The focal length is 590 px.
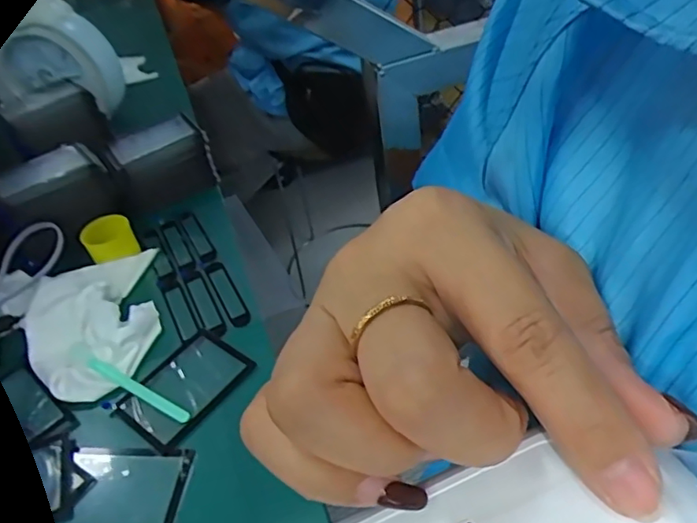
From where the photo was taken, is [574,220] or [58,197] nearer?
[574,220]

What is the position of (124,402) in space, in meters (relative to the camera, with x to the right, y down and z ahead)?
(-0.151, 0.095, 0.399)

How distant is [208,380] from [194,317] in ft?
0.203

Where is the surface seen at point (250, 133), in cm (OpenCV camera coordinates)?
(-20.8, -27.2, 125.9)

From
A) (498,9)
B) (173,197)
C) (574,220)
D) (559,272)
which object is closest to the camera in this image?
(559,272)

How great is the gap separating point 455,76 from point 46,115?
41.1 cm

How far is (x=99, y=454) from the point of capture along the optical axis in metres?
0.371

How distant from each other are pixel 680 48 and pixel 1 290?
505 millimetres

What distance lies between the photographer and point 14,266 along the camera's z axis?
50.1cm

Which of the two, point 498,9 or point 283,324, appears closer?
point 498,9

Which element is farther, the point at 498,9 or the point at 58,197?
the point at 58,197

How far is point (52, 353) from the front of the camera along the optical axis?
42.5 cm

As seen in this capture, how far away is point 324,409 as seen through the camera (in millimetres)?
122

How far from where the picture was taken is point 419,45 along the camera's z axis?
33.3cm

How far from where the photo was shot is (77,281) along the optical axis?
47.5cm

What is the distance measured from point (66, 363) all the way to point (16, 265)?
135 millimetres

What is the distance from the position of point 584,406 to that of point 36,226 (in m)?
0.485

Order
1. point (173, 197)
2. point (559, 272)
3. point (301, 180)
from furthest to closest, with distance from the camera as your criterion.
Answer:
1. point (301, 180)
2. point (173, 197)
3. point (559, 272)

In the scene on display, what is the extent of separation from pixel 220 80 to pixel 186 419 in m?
0.957

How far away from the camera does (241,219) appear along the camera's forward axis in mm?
569

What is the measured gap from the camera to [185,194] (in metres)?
0.552

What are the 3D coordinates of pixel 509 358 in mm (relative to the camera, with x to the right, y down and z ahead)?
(35, 21, 129)

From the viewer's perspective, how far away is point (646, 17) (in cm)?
13.5
